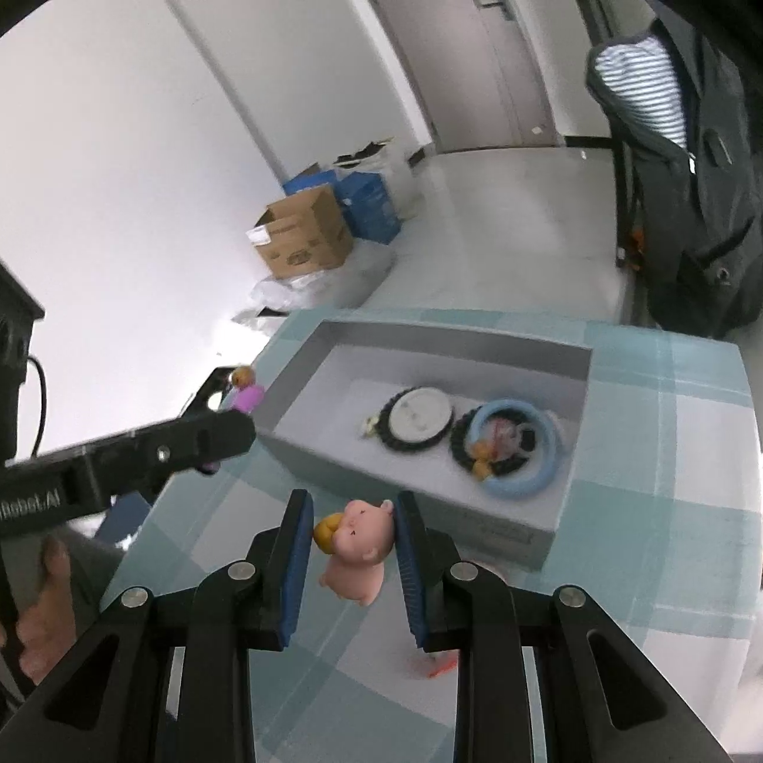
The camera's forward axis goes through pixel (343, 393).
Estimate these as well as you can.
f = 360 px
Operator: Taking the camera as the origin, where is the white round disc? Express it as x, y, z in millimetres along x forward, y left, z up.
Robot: [232, -43, -4]
